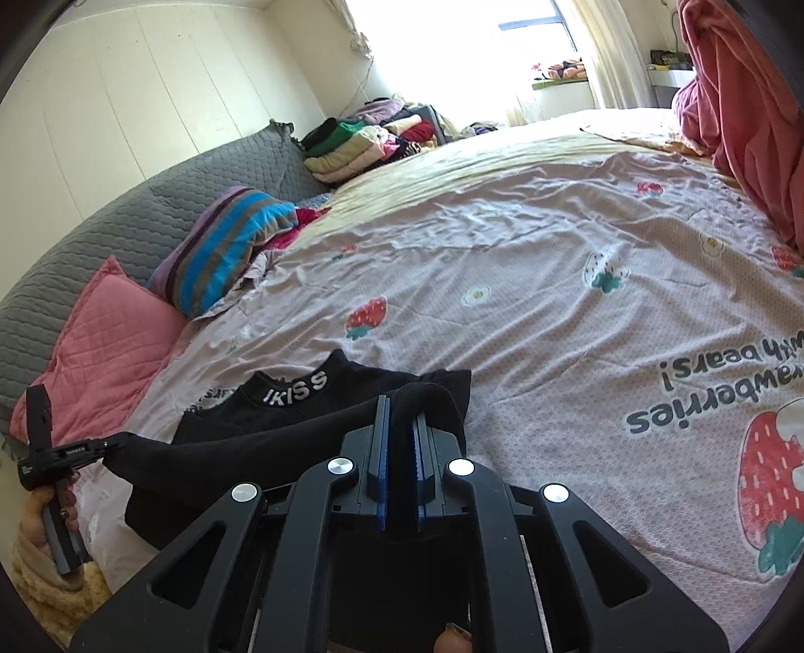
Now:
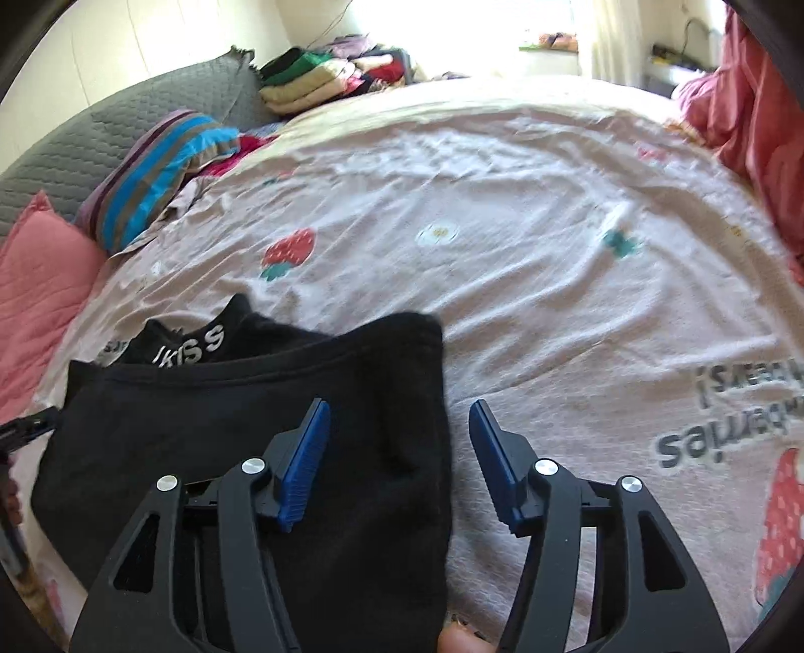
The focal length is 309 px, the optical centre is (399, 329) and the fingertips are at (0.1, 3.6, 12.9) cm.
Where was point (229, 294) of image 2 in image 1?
[323, 350]
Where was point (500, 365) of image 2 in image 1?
[518, 380]
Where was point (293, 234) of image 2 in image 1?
[368, 303]
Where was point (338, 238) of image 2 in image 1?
[404, 305]
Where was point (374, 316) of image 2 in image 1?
[435, 359]
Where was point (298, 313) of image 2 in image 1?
[382, 360]
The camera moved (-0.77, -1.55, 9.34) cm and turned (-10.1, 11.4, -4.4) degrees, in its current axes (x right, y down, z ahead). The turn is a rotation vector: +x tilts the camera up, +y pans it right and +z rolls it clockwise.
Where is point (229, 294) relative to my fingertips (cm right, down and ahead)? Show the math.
Match in image 1: (323, 350)
Lens distortion: too large to triangulate
Estimated depth ≈ 26.2 cm
Right of the camera ≈ -16.3 cm
Down from the camera ≈ -3.4 cm
From the fingertips = (right, down, depth) - fingertips = (-16.3, -3.4, 26.2) - (0.1, 3.6, 12.9) = (-16.4, -7.0, 13.3) cm
Between the fingers? no
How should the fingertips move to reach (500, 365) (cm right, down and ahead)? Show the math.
Match in image 1: (518, 380)
Lens distortion: too large to triangulate
Estimated depth ≈ 15.2 cm
Right of the camera ≈ 5.2 cm
Down from the camera ≈ 1.9 cm
From the fingertips = (right, down, depth) - fingertips = (5.2, 1.9, 15.2) - (0.1, 3.6, 12.9) = (5.1, -1.7, 2.3) cm
Between the fingers? no
